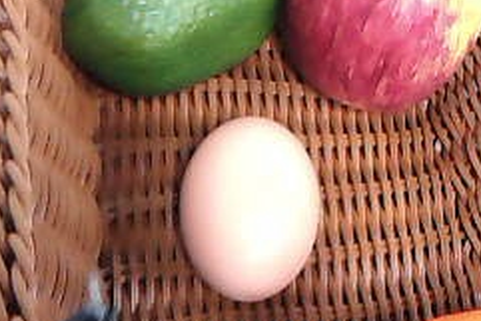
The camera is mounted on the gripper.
Operator: Give your best guess for how wide the egg at column 250, row 208 is. [centimeters] No need to be exact. Don't use digits.
Robot: Four centimetres.
Operator: What is the depth value of the egg at column 250, row 208 (centimeters)? No need to be exact. Don't use digits.
Robot: Twenty-seven centimetres.
